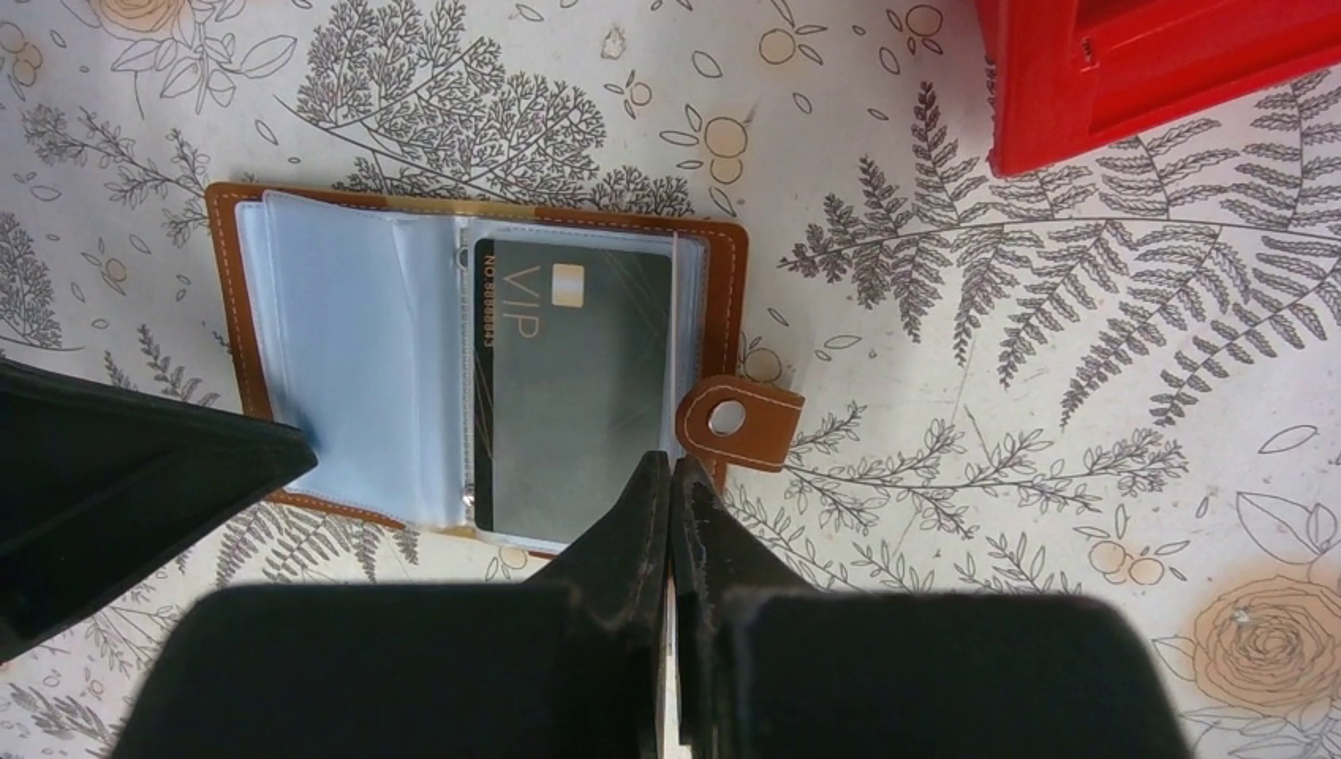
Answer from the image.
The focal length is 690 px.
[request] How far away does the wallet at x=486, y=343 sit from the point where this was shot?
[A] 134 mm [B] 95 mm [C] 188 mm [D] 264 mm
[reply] C
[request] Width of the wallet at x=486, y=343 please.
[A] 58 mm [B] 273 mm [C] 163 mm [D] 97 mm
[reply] D
